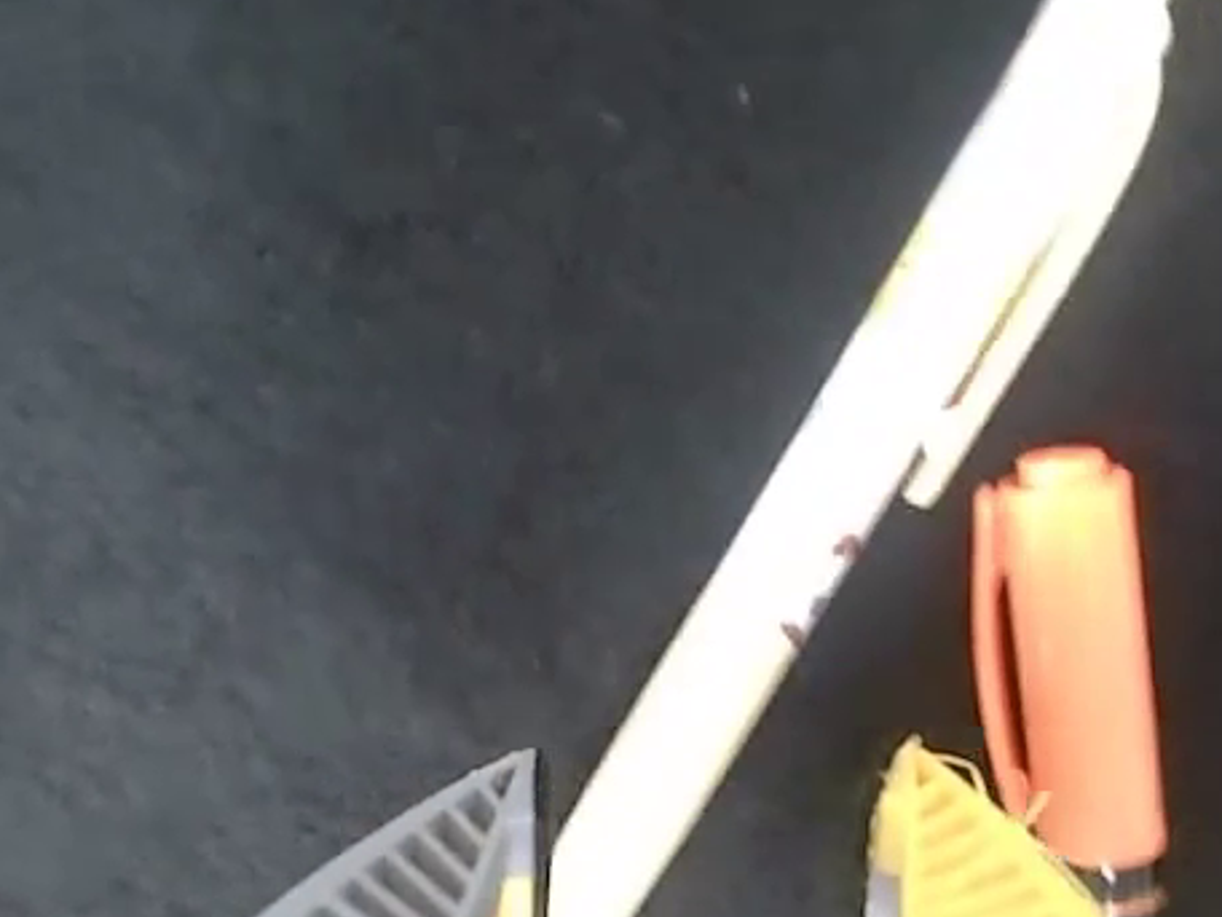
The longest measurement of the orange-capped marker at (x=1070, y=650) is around 0.050 m.
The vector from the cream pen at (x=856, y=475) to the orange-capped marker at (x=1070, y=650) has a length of 0.030 m.
